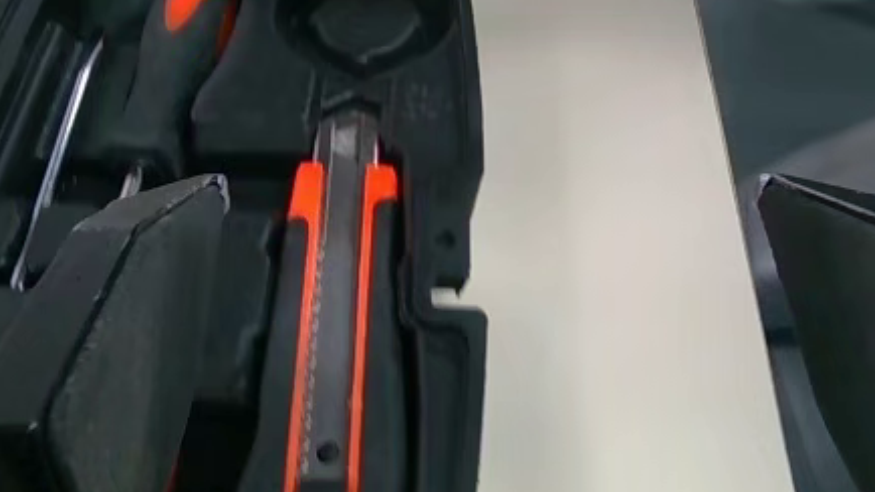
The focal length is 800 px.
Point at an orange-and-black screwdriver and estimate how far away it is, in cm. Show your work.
Pixel: (178, 47)
Edge pixels: (140, 46), (210, 71)
Apparent size = √((210 - 140)² + (71 - 46)²) = 74 px
True size ≈ 2.3 cm
Distance = focal length · true size / apparent size = 800 · 2.3 / 74 = 24.9 cm
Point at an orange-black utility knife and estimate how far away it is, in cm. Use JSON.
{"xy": [333, 343], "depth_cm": 19.3}
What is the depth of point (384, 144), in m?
0.227
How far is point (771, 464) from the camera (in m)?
0.193
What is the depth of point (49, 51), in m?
0.246
